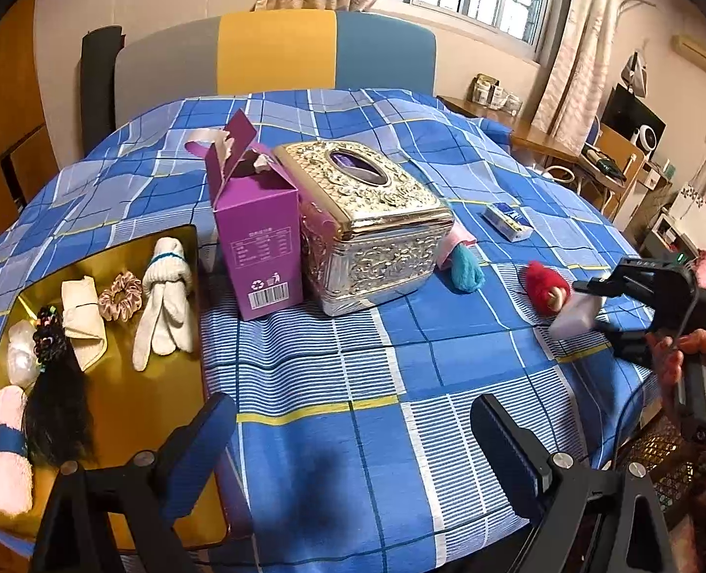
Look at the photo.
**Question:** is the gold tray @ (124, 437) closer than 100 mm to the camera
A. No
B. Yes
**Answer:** A. No

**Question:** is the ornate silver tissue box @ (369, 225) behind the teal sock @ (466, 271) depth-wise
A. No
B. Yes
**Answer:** A. No

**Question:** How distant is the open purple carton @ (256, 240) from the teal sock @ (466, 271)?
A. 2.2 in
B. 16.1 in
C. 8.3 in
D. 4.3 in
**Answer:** C. 8.3 in

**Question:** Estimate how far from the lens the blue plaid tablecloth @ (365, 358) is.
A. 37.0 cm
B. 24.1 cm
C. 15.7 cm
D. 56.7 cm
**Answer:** B. 24.1 cm

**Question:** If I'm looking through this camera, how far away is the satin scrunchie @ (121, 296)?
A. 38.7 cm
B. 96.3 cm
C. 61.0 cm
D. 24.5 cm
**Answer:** D. 24.5 cm

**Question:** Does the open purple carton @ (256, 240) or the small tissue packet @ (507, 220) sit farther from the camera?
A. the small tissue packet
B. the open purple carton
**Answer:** A. the small tissue packet

